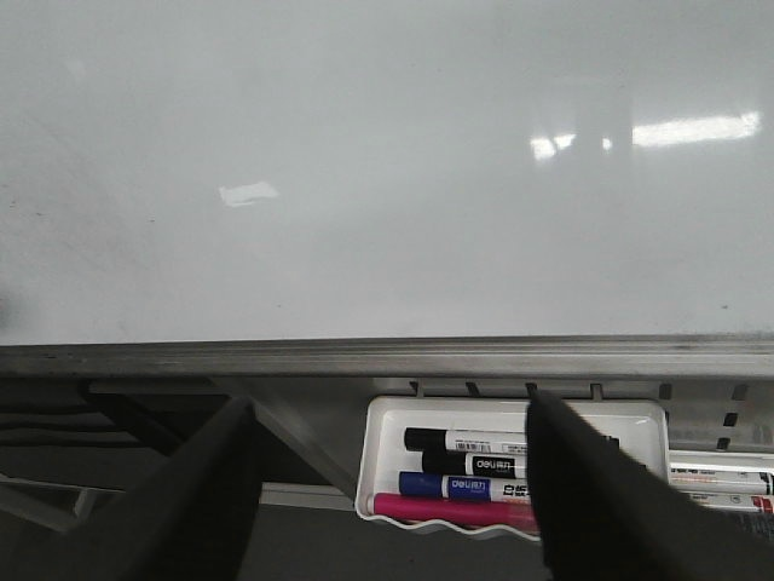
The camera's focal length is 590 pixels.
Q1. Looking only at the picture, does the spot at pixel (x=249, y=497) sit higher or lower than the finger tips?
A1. Lower.

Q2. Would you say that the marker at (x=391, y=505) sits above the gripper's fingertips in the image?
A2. No.

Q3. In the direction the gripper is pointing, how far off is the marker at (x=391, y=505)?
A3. Approximately 0.232 m.

